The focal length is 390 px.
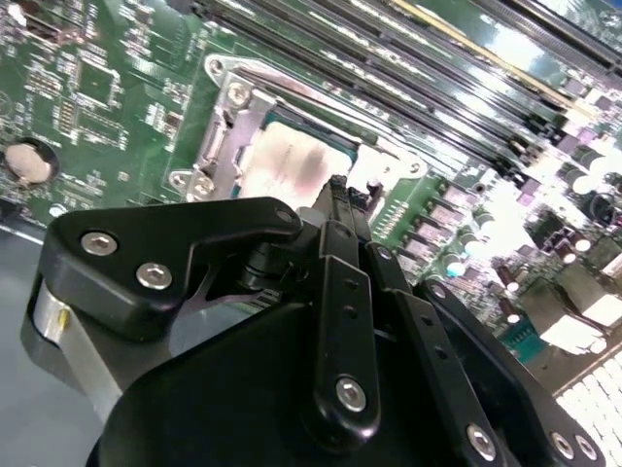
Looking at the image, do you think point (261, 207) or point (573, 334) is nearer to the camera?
point (261, 207)

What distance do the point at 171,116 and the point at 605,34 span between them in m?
0.172

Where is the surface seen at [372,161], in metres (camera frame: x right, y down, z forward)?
(0.027, -0.030, 0.166)

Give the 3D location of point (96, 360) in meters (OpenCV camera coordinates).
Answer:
(-0.037, 0.022, 0.066)

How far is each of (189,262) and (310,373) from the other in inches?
1.32

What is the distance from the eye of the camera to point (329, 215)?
0.464 ft

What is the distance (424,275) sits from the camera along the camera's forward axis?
0.662 ft

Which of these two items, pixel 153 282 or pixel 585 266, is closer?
pixel 153 282

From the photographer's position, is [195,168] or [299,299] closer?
[299,299]

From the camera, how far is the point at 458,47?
144 mm

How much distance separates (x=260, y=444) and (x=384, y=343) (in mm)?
42

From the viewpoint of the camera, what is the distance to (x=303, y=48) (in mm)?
147

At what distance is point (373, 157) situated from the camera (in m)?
0.165

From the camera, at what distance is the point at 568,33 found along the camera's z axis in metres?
0.133

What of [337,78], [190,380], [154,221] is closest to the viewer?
[190,380]

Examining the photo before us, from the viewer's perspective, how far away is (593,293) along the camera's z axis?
173 millimetres

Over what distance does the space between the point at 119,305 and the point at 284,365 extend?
3.1 cm

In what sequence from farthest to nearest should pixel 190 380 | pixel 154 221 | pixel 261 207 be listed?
pixel 261 207 > pixel 154 221 > pixel 190 380

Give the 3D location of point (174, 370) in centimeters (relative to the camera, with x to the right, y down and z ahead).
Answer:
(-2.1, 2.2, 6.1)

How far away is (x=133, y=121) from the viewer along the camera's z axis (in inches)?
6.67

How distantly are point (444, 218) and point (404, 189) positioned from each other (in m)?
0.022

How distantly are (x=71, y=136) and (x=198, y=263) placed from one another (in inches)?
5.14

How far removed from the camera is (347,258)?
107 mm
